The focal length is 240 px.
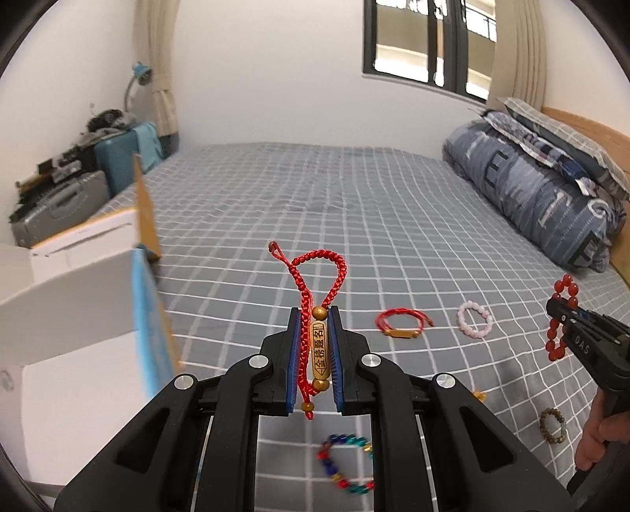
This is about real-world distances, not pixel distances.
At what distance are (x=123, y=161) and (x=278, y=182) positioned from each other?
28.05 inches

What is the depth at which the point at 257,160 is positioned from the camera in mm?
927

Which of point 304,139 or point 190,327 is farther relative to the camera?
point 304,139

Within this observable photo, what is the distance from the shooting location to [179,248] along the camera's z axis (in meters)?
0.438

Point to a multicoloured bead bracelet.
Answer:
[347,465]

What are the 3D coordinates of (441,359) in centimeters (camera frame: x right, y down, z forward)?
(15.9, 12.5, 25.2)

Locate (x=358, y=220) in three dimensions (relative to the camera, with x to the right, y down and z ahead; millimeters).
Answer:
(108, -93, 578)

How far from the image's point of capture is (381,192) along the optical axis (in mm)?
763

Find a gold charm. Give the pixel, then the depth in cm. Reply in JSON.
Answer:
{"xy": [318, 351], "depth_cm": 10.8}

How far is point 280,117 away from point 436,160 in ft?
2.628

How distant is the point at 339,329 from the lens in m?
0.097

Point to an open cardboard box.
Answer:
(79, 284)

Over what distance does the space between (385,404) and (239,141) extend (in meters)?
1.270

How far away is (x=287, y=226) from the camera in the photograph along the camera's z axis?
1.766ft

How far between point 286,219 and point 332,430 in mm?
461

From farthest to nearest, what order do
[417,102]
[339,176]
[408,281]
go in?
[417,102]
[339,176]
[408,281]

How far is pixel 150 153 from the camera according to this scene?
0.884 meters

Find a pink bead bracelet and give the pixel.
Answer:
[475,319]

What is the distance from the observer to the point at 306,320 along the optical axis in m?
0.120

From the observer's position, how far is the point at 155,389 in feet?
0.350

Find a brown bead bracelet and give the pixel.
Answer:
(553,425)

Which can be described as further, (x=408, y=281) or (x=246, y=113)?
(x=246, y=113)
